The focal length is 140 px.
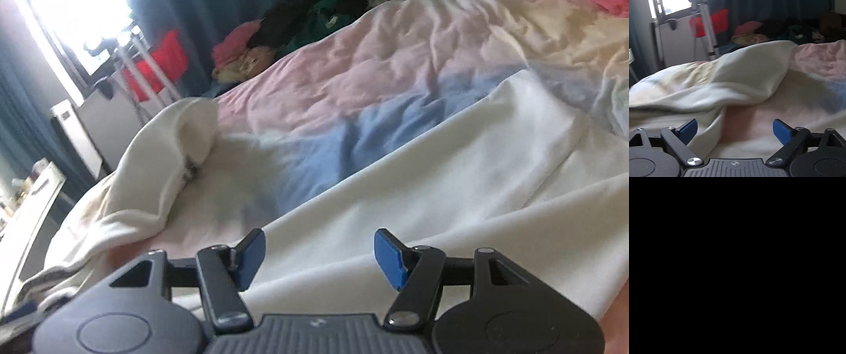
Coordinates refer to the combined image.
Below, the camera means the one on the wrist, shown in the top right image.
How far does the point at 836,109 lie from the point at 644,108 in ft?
1.396

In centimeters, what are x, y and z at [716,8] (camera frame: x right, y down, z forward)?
(-22.1, -85.1, 130.1)

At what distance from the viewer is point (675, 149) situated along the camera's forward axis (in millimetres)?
69

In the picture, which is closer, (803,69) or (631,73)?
(803,69)

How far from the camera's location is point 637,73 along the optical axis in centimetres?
142.7

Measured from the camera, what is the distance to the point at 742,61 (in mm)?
321

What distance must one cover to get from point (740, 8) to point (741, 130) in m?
1.442

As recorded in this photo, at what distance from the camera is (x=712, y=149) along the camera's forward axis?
0.221 metres

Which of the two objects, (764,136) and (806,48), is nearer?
(764,136)

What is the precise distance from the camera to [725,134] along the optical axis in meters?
0.259

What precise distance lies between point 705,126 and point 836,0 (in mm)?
2200

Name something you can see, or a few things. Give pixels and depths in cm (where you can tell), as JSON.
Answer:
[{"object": "metal stand", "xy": [706, 18], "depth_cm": 95.5}, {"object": "dark printed band", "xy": [641, 111]}]

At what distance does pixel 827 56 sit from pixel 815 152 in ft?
1.763

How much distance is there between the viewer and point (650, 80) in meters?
0.472

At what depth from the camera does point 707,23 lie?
3.192 ft

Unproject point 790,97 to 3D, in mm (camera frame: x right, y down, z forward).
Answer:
(129, 21, 320)

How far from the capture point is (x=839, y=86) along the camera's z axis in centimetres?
29.5

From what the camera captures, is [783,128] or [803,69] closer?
[783,128]
